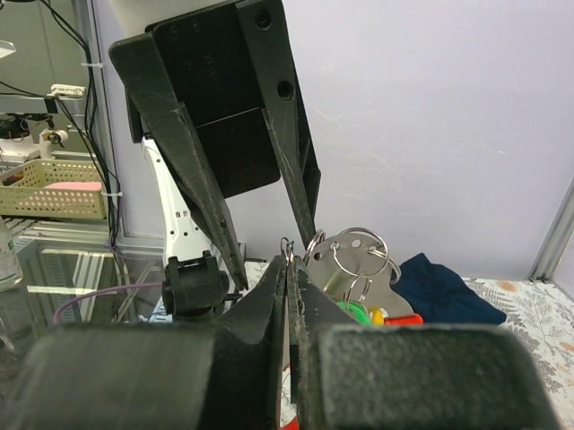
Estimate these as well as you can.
Q1. depth of point <159, 68>
A1. Point <159, 68> sits about 15.5 centimeters away.

Q2. When you look at this picture and think about how far things are from the camera, which would you say is nearer, point <212, 91> or point <417, 291>?
A2. Point <212, 91> is nearer.

Q3. How far is point <436, 61> from where the picture was taken?
A3. 66.0 centimeters from the camera.

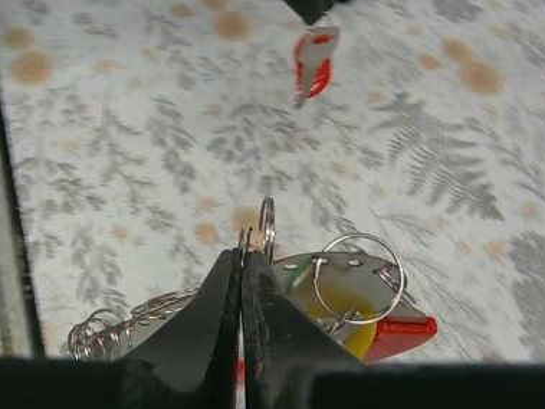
Q4. depth of point <131, 160>
A4. Point <131, 160> sits about 48.9 centimeters away.

Q5. How far is point <202, 153> from where the picture was taken?
A5. 50.3 centimeters from the camera.

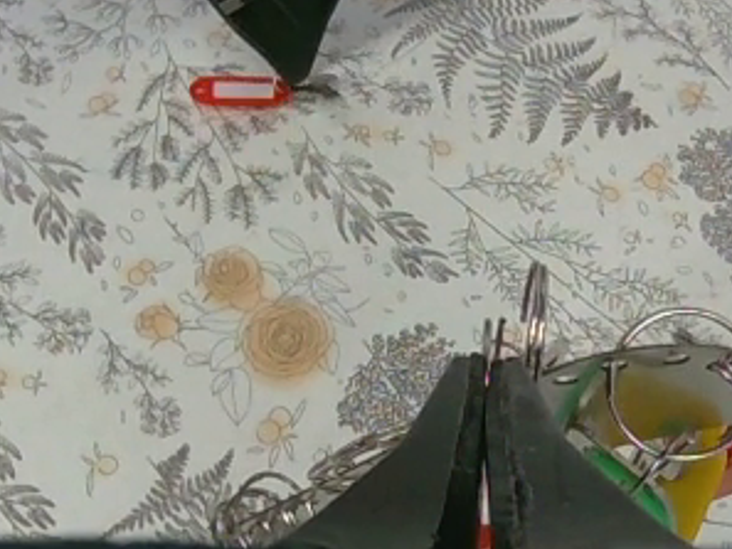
Q6. depth of point <240, 92>
A6. Point <240, 92> sits about 49.9 centimeters away.

Q7. How far is point <402, 210> from where the picture was taken?
A7. 47.2 centimeters from the camera.

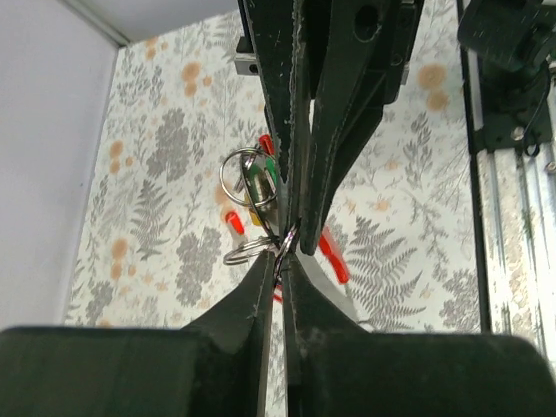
Q8. depth of point <109, 63>
A8. Point <109, 63> sits about 89.4 centimeters away.

Q9. How far is point <423, 193> from where the picture was taken?
A9. 49.6 centimeters from the camera.

